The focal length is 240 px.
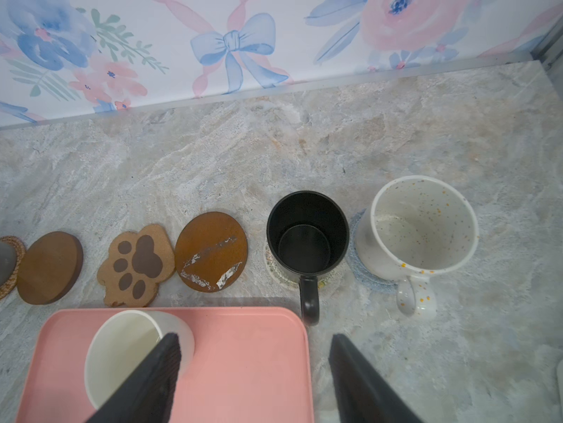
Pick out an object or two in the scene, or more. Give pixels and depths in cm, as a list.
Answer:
- black cup (308, 234): 33.5 cm
- speckled cup (420, 234): 31.8 cm
- grey-blue coaster (372, 281): 31.8 cm
- paw coaster (135, 267): 34.7 cm

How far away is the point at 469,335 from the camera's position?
0.296 m

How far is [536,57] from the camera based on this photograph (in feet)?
1.483

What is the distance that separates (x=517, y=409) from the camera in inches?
10.66

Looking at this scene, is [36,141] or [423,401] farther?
[36,141]

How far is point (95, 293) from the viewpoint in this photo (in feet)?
1.118

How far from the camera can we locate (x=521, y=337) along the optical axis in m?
0.293

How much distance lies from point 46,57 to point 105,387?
496 mm

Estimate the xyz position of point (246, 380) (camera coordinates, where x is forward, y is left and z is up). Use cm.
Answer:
(29.0, 4.5, -19.5)

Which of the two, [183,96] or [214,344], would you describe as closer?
[214,344]

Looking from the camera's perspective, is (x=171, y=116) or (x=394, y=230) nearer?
(x=394, y=230)

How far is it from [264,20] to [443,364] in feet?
1.587

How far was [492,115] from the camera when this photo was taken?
1.314ft

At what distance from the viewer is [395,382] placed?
0.283 meters

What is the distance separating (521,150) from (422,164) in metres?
0.131

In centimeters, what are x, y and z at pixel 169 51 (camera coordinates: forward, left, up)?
(38.5, 19.2, 25.3)

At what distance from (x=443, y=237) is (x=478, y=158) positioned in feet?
0.580

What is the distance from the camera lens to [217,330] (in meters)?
0.311
